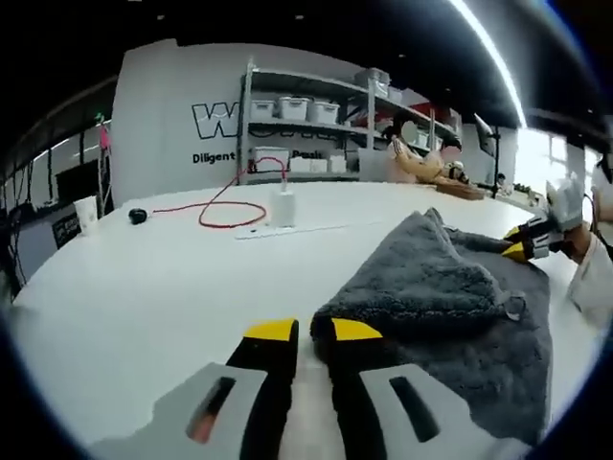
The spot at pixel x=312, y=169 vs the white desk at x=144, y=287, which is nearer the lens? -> white desk at x=144, y=287
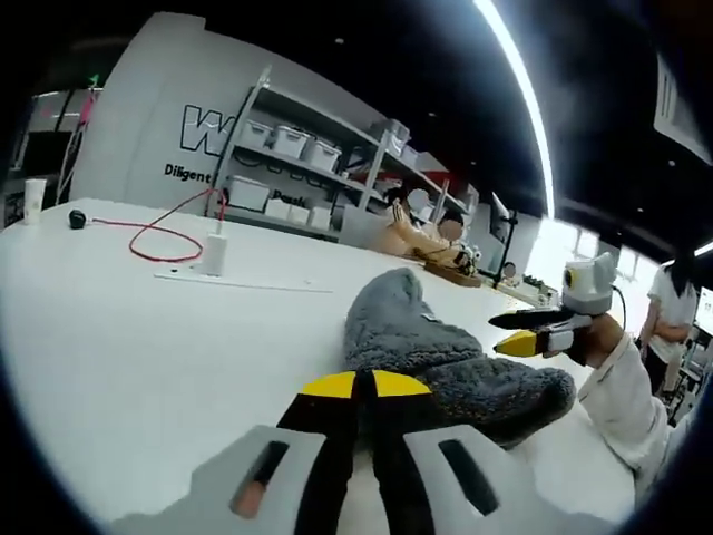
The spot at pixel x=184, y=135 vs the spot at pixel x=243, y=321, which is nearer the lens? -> spot at pixel x=243, y=321
